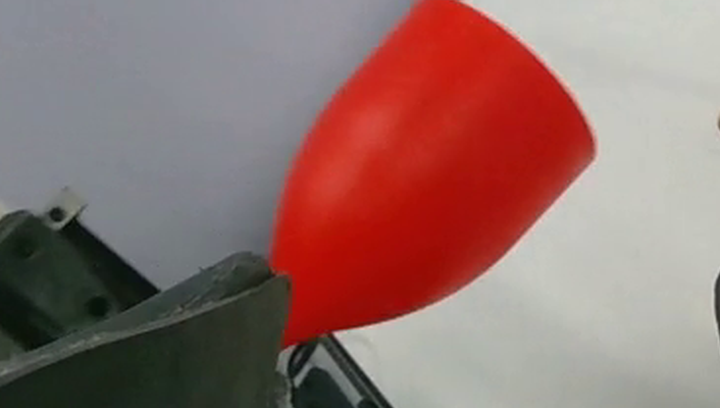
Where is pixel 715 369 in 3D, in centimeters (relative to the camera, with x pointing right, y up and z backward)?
(19.6, -9.2, -44.6)

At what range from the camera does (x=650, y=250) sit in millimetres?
510

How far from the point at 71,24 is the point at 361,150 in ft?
1.708

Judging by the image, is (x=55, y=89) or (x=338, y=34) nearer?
(x=55, y=89)

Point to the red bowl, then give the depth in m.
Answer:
(446, 161), 0.251 m

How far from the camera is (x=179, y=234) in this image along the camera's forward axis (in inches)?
32.33

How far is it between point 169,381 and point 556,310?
0.467m

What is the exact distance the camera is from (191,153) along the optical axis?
79.5 cm

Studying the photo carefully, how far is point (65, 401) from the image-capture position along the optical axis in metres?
0.089

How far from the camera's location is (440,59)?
256mm

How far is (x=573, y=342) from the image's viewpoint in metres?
0.526

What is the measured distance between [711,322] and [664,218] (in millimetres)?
80

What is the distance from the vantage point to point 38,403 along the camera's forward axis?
0.286ft

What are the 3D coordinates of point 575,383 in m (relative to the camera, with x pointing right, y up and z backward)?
(0.134, -0.111, -0.513)

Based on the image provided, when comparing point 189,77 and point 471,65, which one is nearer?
point 471,65

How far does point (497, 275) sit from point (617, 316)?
0.370 feet

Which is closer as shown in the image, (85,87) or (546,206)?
(546,206)

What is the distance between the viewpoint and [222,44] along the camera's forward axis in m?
0.764
